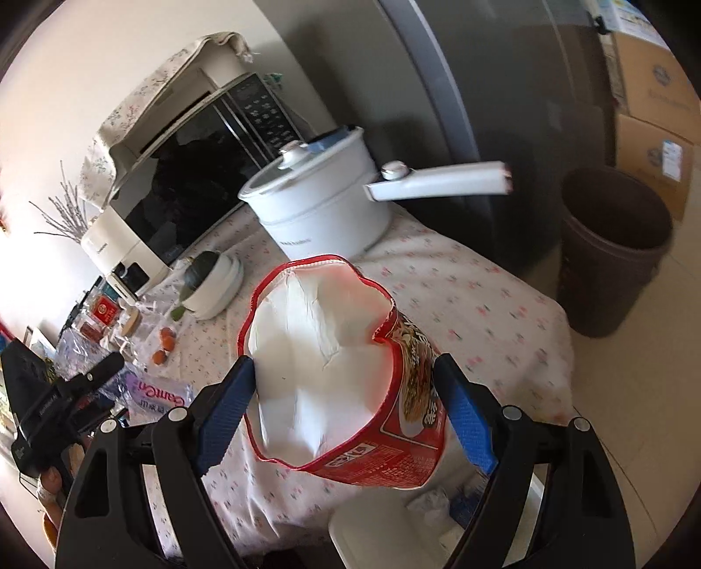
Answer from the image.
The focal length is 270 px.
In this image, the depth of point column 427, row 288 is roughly 13.1 in.
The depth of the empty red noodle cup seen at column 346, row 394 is 3.4 in.
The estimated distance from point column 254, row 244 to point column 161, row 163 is 12.5 in.
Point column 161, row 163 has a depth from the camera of 17.4 in.
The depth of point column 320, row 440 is 3.3 in.
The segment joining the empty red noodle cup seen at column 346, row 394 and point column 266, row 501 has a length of 9.8 in.
